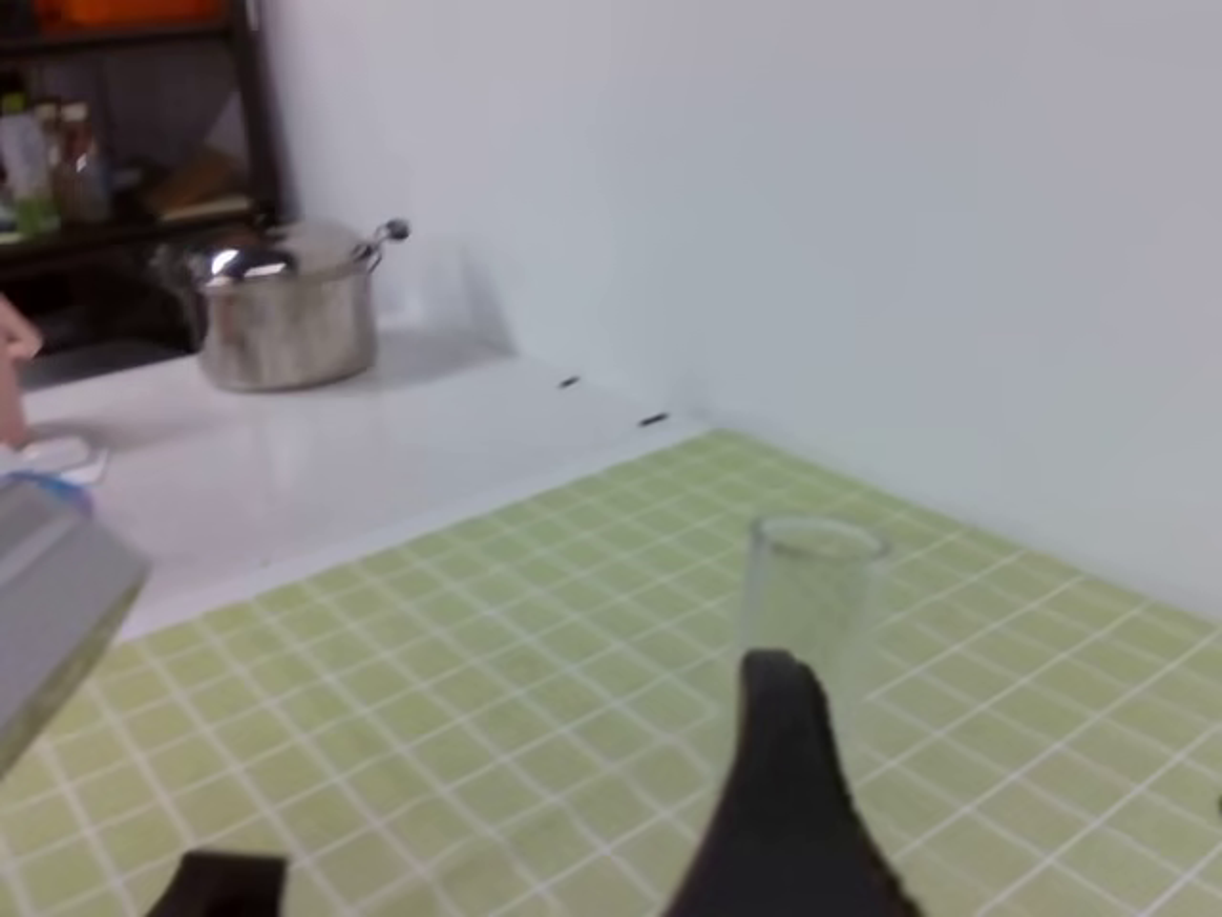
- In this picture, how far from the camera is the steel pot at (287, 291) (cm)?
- Somewhere near 113.9cm.
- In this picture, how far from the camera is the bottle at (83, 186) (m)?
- I'd estimate 1.629m.
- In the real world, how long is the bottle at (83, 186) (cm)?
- 15.9cm end to end.
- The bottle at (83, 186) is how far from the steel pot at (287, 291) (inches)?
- About 26.7in.
